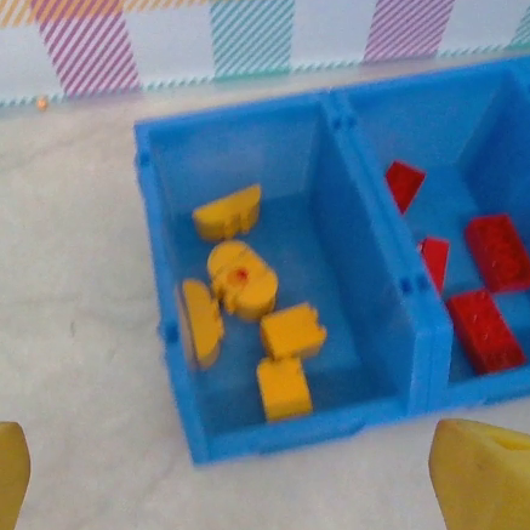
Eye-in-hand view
How much lateral travel brings the tool tip in line with the blue bin at (320, 232)?
Answer:
8.5 centimetres to the right.
gripper axis vs the yellow lego at (226, 217): inside 3 centimetres?
Answer:
No.
How far does the arm still need to advance before the fingertips are even with the blue bin at (320, 232)?
Answer:
Approximately 32.1 centimetres.
How far forward is the yellow lego at (226, 217), measured from the fingertips along where the gripper points?
Answer:
Approximately 31.5 centimetres.
